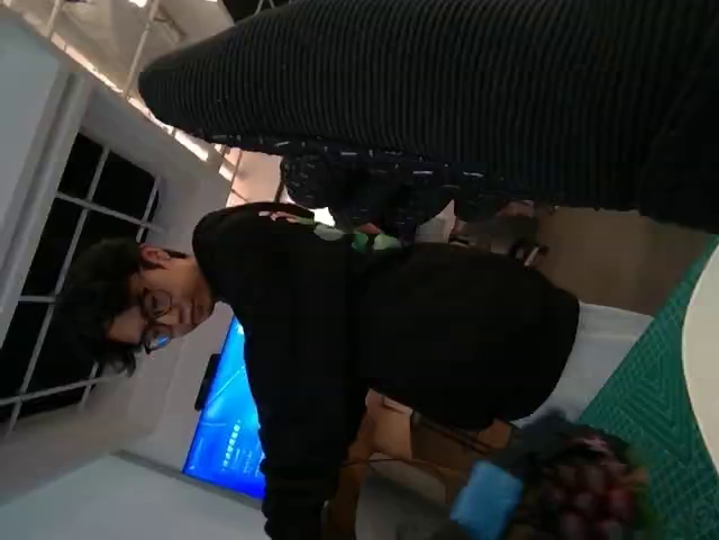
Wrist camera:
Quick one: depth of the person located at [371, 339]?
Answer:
I'd say 62.6 centimeters.
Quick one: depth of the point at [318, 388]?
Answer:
I'd say 61.0 centimeters.
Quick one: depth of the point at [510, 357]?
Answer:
I'd say 61.2 centimeters.
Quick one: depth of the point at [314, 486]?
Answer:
I'd say 62.1 centimeters.
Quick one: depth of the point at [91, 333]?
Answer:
I'd say 65.3 centimeters.
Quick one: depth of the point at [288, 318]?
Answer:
I'd say 61.7 centimeters.
